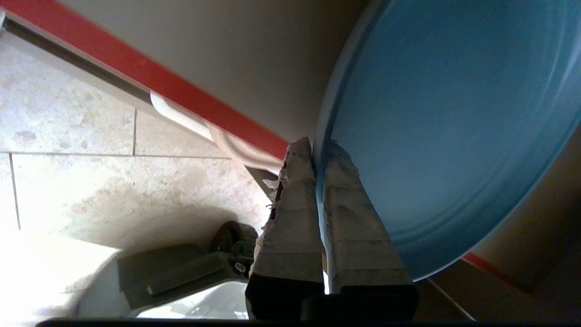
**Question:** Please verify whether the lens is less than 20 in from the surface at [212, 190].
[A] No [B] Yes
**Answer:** [A]

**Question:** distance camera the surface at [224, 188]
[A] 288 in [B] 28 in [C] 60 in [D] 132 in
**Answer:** [B]

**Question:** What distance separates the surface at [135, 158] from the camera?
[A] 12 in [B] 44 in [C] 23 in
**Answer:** [C]

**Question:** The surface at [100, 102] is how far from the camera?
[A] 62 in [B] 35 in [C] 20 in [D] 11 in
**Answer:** [C]

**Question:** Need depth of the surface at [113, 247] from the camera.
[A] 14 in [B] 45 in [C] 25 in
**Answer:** [C]

